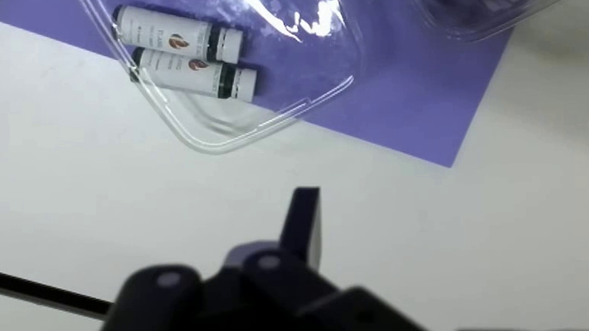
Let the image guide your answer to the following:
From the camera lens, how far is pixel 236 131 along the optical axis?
41.4 centimetres

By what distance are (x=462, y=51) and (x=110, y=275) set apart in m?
0.32

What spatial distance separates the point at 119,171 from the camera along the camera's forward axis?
42.8 cm

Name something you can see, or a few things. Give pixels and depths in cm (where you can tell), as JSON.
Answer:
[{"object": "purple sheet", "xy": [428, 114], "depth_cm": 40.5}, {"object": "white table", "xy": [105, 206], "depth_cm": 43.9}, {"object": "clear container", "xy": [323, 27]}]

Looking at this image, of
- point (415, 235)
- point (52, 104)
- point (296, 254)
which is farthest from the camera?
point (415, 235)

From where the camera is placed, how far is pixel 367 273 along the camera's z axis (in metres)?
0.46

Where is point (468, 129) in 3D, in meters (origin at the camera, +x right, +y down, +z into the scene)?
(0.131, -0.027, 0.409)

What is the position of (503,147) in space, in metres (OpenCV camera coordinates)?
(0.159, -0.013, 0.414)

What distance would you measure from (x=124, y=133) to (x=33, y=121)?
6.0 centimetres

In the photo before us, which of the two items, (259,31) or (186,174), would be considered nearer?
(259,31)

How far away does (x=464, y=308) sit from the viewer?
1.544 feet

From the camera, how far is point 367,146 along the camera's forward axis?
41.7 cm

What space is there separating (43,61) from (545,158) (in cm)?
36.6

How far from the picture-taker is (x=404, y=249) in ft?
1.48

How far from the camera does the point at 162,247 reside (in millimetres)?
452

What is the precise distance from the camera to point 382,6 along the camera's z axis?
1.233 feet

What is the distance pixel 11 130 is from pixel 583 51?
408 millimetres

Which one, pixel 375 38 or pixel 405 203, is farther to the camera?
pixel 405 203
